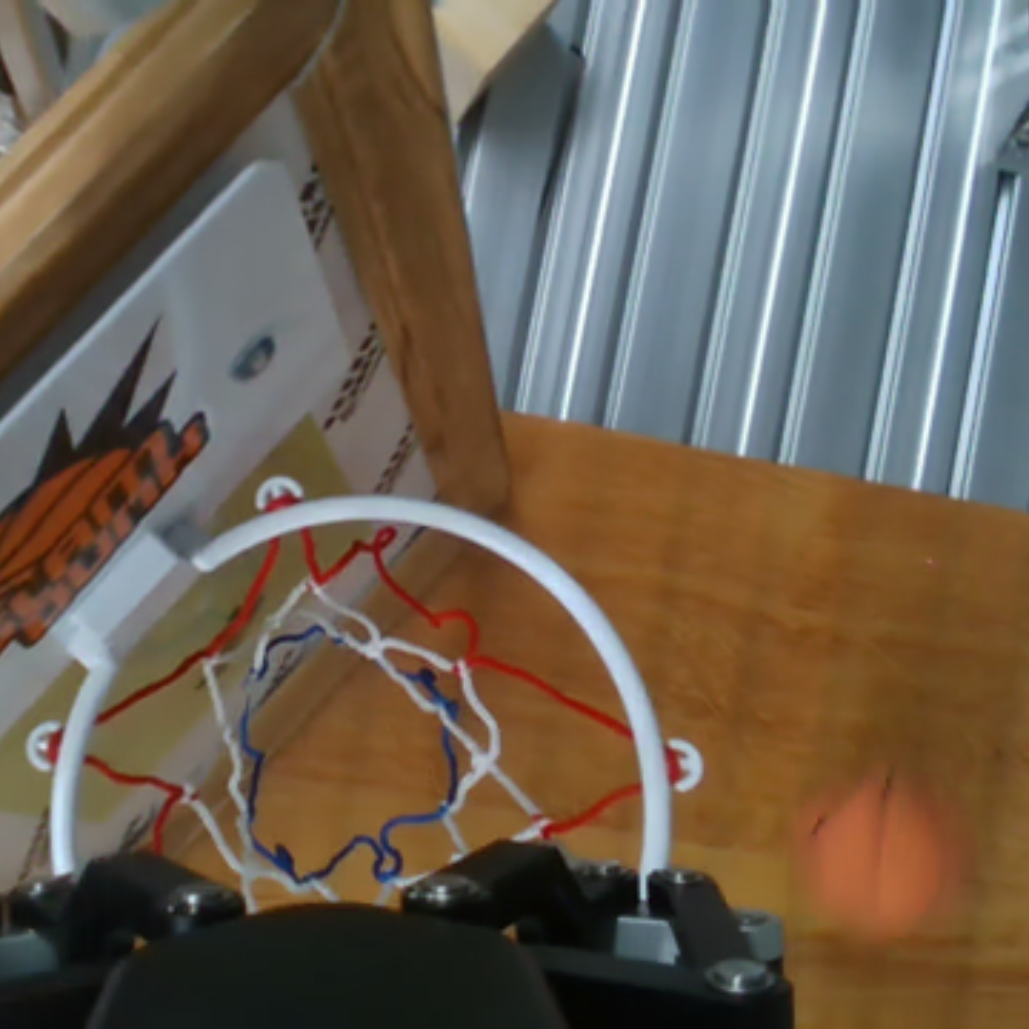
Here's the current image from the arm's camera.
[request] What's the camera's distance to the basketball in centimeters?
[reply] Its depth is about 55.6 centimetres.
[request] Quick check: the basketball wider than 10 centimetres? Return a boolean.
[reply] false
